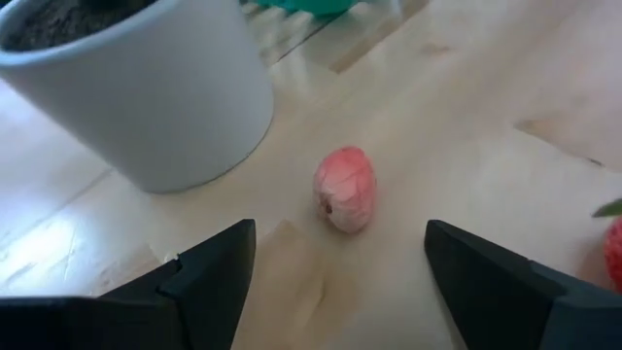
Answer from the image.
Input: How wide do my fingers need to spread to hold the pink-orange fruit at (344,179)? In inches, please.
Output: roughly 0.9 in
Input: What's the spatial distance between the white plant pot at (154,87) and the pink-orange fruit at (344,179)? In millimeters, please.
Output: roughly 75 mm
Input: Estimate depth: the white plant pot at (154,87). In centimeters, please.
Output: roughly 11.1 cm
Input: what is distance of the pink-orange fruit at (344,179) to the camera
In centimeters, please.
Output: roughly 11.2 cm
